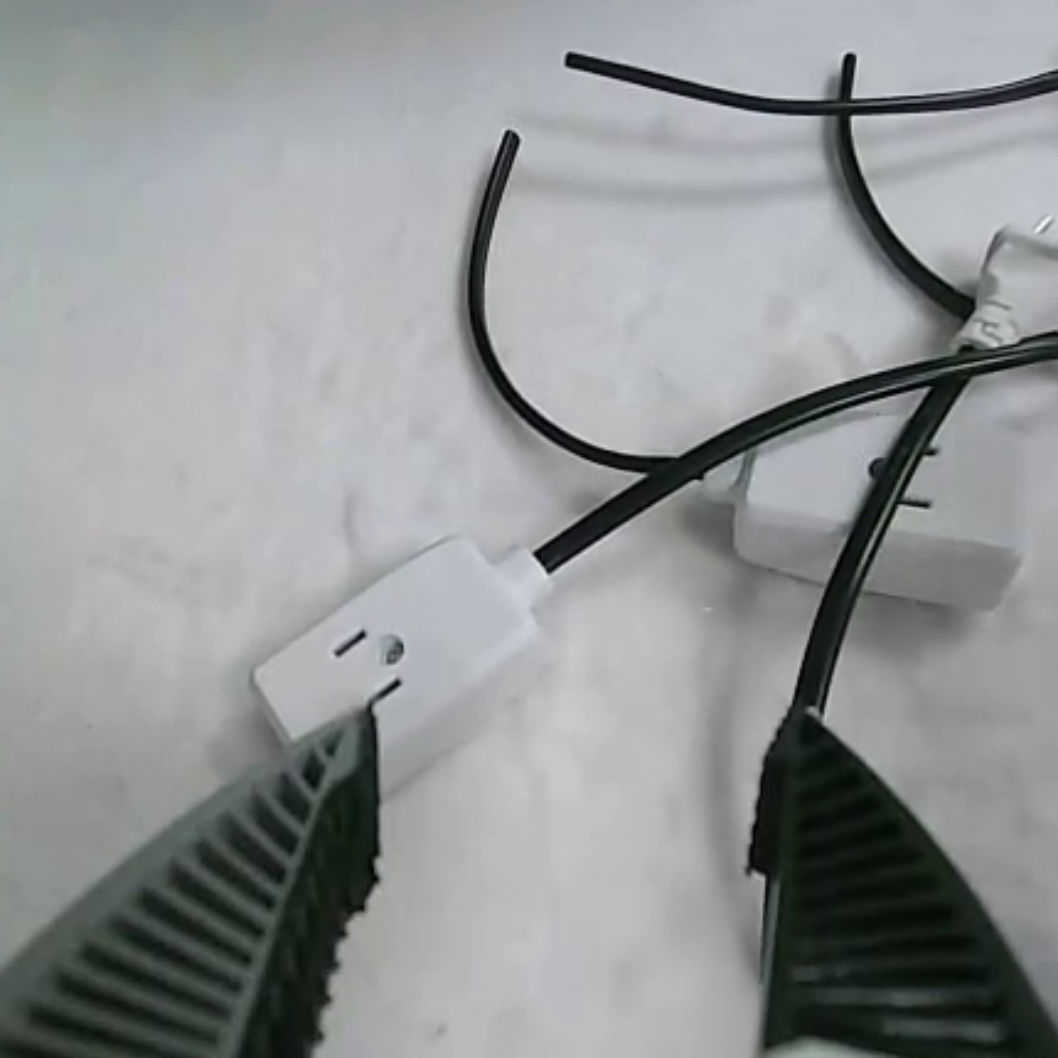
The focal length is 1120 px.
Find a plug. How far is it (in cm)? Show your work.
Location: (419, 645)
Endpoints: (367, 591), (469, 733)
Apparent size = √((469 − 367)² + (733 − 591)²) = 175 px
True size ≈ 2.8 cm
Depth = focal length × true size ÷ apparent size = 1120 × 2.8 ÷ 175 = 17.9 cm
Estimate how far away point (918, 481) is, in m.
0.180
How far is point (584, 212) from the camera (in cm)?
23.6
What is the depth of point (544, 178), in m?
0.241
